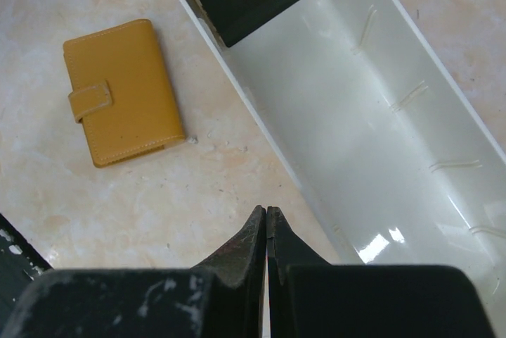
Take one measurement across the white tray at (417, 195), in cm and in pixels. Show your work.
Real size ≈ 12.8 cm
Edges: (314, 211), (468, 103)
Size in the image = sqrt((468 - 314)^2 + (211 - 103)^2) = 188 px
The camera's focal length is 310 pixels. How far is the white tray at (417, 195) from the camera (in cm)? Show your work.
Depth = focal length * real size / size in the image = 310 * 12.8 / 188 = 21.1 cm
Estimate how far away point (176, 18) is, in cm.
25.7
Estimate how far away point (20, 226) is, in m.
0.263
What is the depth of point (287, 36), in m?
0.248
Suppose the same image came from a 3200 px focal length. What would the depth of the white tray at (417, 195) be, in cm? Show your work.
Depth = focal length * real size / size in the image = 3200 * 12.8 / 188 = 217.9 cm
